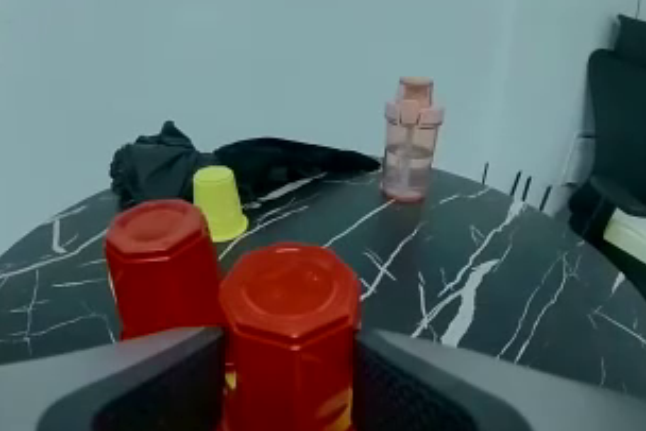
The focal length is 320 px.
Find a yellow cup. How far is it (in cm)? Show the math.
Location: (215, 187)
Edge pixels: (208, 168), (228, 238)
Span in the image = √((228 − 208)² + (238 − 168)²) = 73 px
Physical span ≈ 8.9 cm
Distance = focal length × physical span ÷ span in the image = 320 × 8.9 ÷ 73 = 39.0 cm
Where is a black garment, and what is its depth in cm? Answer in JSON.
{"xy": [149, 168], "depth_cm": 43.6}
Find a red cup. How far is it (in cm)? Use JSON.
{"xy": [292, 300], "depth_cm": 10.3}
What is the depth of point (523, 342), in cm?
22.7
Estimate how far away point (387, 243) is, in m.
0.378
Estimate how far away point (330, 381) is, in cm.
9.7
